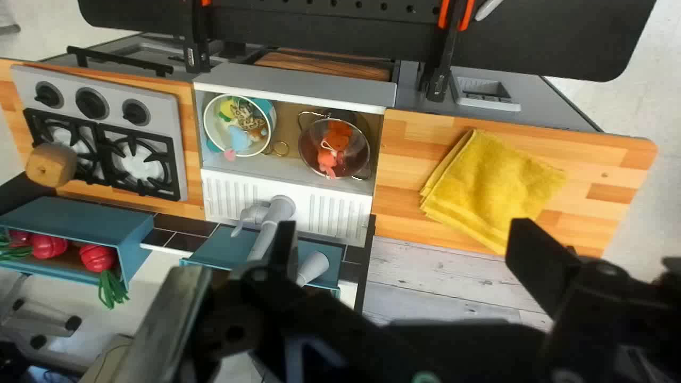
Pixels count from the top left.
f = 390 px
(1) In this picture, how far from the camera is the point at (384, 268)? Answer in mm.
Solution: 672 millimetres
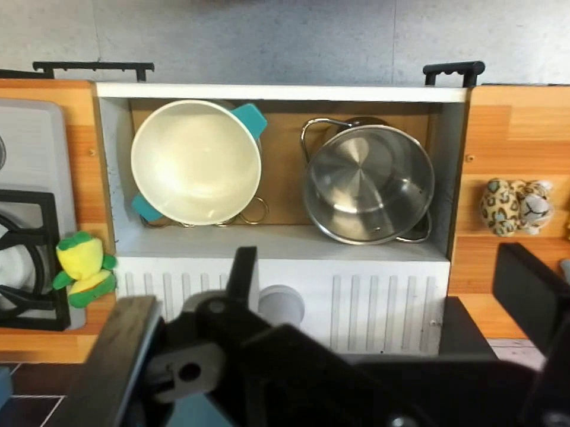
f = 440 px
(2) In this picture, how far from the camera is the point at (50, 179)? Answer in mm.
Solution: 373 millimetres
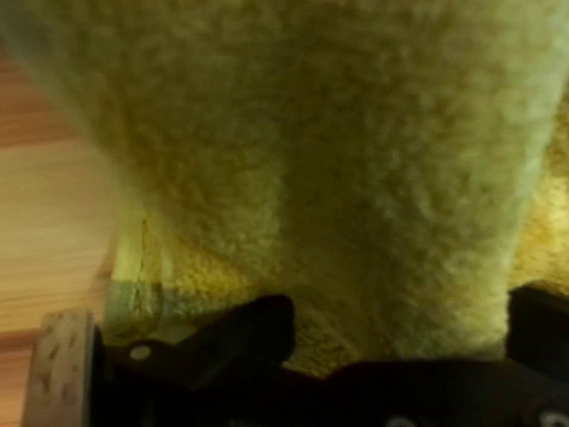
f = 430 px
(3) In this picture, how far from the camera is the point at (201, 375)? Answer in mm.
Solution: 87 millimetres
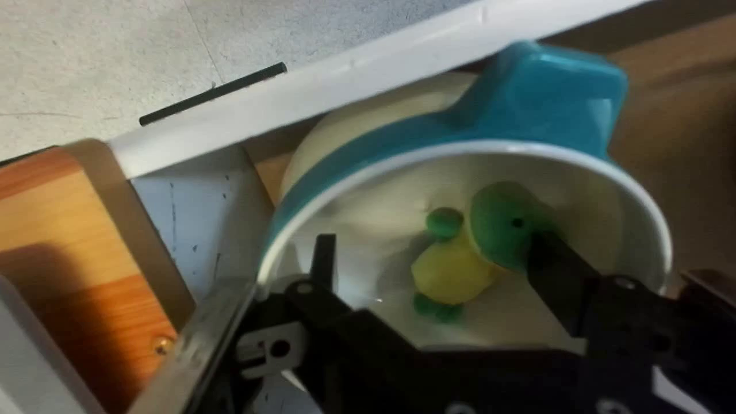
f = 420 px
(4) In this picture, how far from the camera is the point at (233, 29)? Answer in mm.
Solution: 635 millimetres
